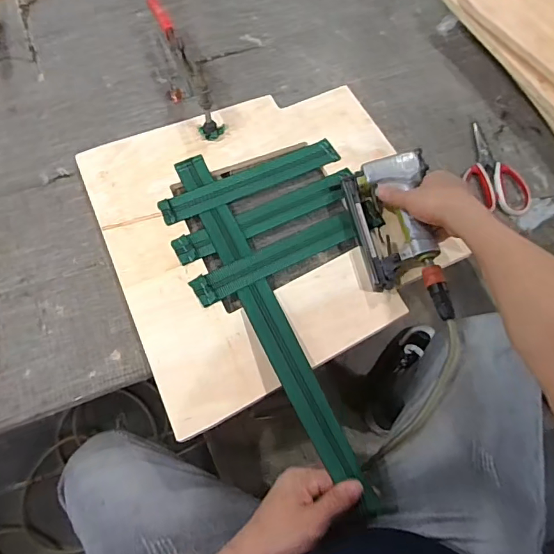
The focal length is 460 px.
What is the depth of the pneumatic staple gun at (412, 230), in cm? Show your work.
Opposite edges: (412, 150), (443, 321)
Actual size ~ 24.6 cm
Size in pixels = sqrt((443 - 412)**2 + (321 - 150)**2) = 174 px
Distance from the camera = focal length * actual size / size in pixels = 460 * 24.6 / 174 = 65.0 cm
